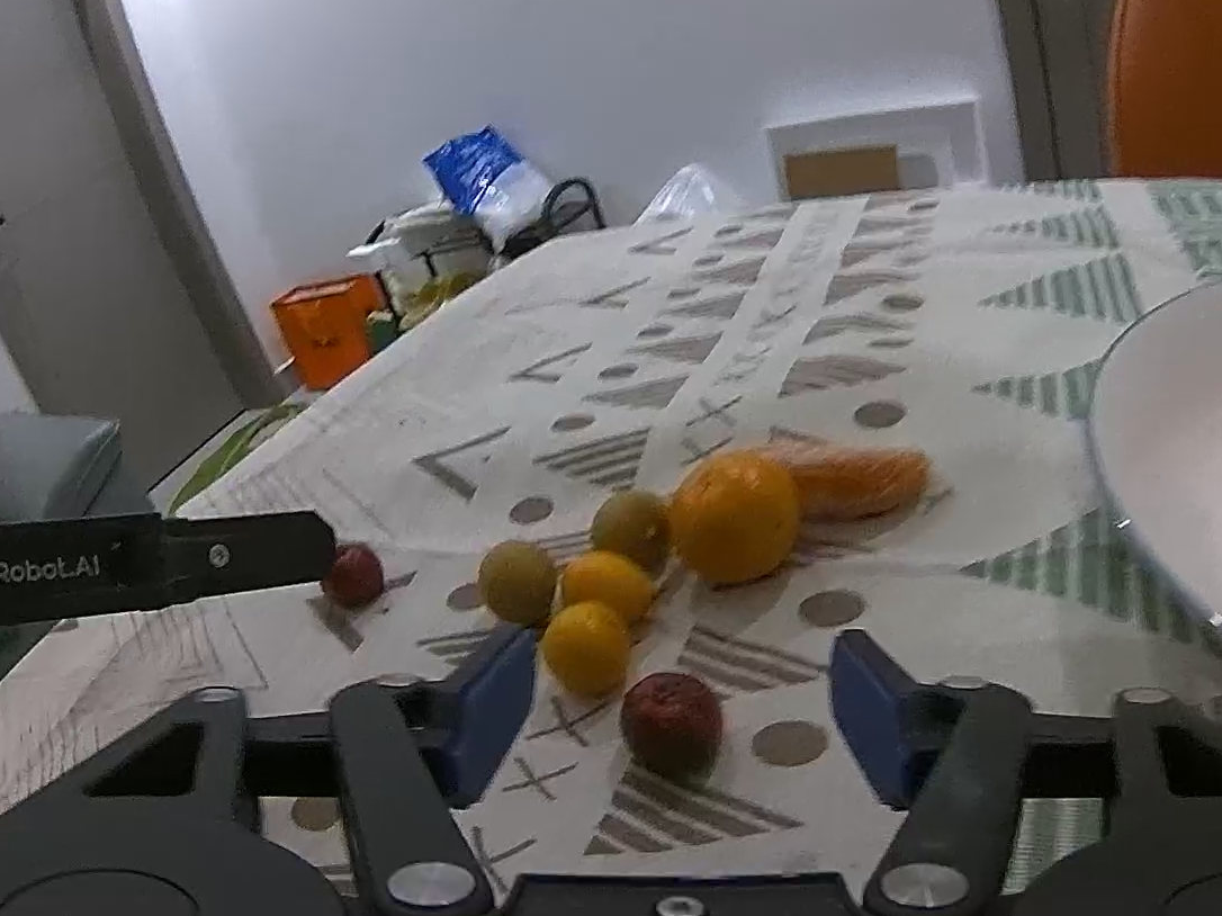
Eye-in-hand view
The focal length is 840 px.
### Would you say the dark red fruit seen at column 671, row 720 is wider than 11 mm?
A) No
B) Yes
B

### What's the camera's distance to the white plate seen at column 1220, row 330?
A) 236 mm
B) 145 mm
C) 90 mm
A

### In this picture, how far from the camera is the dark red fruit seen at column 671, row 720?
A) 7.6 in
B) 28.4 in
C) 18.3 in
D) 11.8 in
A

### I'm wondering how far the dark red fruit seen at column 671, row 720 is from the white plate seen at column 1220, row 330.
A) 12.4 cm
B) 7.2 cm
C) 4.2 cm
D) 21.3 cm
D

